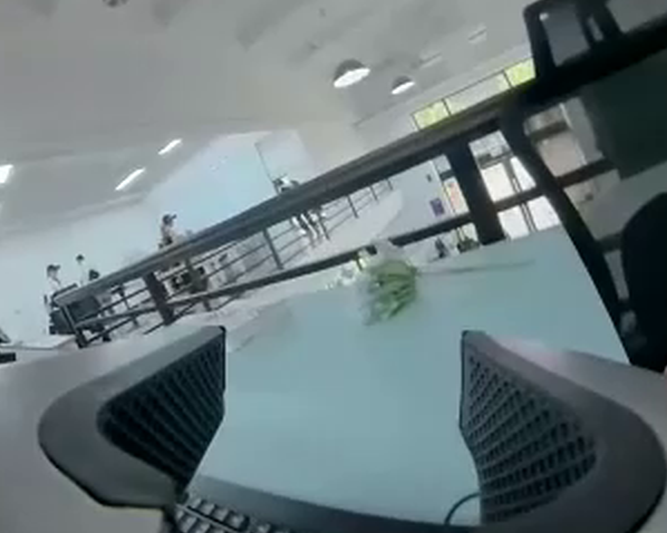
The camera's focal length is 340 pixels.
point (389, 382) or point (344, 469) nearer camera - Point (344, 469)
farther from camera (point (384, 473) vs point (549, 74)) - Point (549, 74)
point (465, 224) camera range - 757 millimetres
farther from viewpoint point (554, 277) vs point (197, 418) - Point (554, 277)
